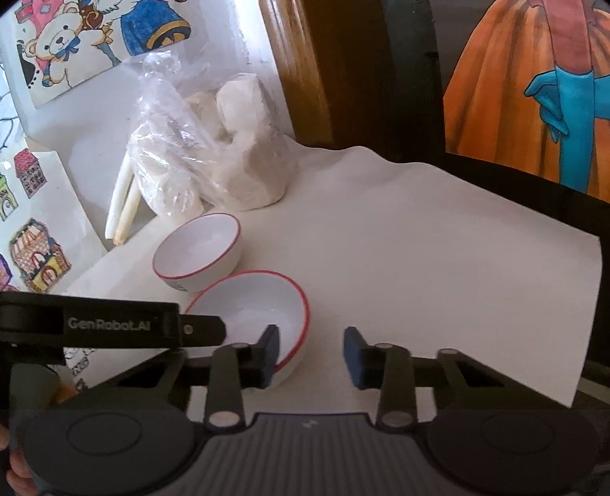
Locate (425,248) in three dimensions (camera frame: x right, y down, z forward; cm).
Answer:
(10.0, 0.0, 23.5)

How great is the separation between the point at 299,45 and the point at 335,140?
0.523 ft

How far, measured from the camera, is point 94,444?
37 millimetres

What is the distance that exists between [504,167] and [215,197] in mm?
496

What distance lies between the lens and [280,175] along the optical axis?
1.118 feet

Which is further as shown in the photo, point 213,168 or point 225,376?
point 213,168

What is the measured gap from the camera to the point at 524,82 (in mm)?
325

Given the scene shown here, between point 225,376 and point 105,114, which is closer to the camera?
point 225,376

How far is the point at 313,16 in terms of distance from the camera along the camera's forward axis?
0.326 m

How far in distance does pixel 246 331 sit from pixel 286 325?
27 millimetres

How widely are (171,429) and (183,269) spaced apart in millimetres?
245

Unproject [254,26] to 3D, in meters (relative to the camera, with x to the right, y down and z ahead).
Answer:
(-0.081, -0.355, 0.375)

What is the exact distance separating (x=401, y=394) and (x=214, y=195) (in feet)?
1.097

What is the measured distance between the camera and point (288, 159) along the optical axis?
1.216ft

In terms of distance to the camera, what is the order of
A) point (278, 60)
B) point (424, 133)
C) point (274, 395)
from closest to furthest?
point (274, 395)
point (278, 60)
point (424, 133)

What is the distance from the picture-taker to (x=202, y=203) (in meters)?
0.369

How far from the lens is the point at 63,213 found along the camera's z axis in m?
0.306

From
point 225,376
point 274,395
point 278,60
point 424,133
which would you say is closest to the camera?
point 225,376

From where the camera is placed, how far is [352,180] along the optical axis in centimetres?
34.0

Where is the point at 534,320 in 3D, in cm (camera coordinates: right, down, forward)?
(15.7, 4.8, 15.6)

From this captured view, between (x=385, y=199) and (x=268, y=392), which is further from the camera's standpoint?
(x=385, y=199)

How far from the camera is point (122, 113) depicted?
0.326 m

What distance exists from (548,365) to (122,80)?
0.533 metres
